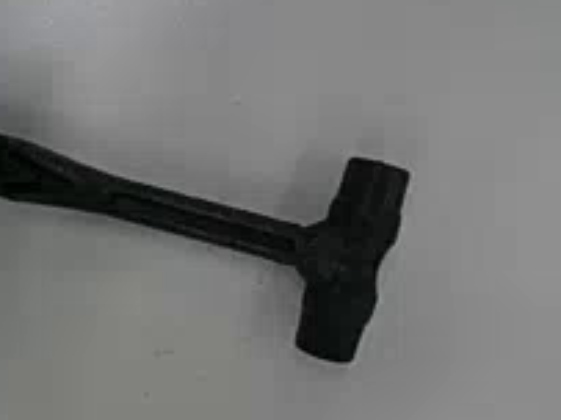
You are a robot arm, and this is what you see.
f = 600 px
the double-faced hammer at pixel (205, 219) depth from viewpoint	208 mm
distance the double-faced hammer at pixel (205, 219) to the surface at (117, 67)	63 mm
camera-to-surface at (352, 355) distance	215 mm
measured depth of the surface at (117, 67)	210 mm
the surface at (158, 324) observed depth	220 mm
